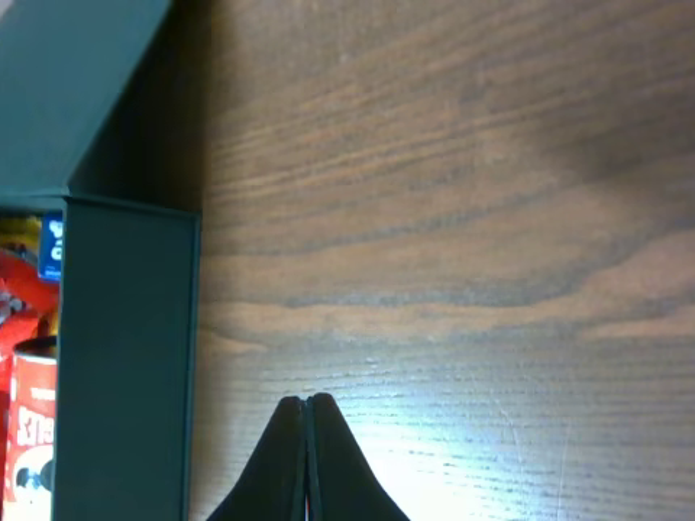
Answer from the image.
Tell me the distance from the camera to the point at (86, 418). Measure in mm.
Approx. 199 mm.
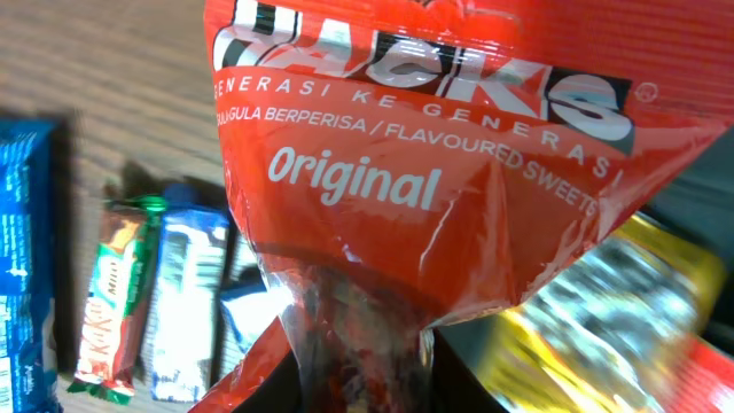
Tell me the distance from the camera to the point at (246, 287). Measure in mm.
Approx. 209 mm.
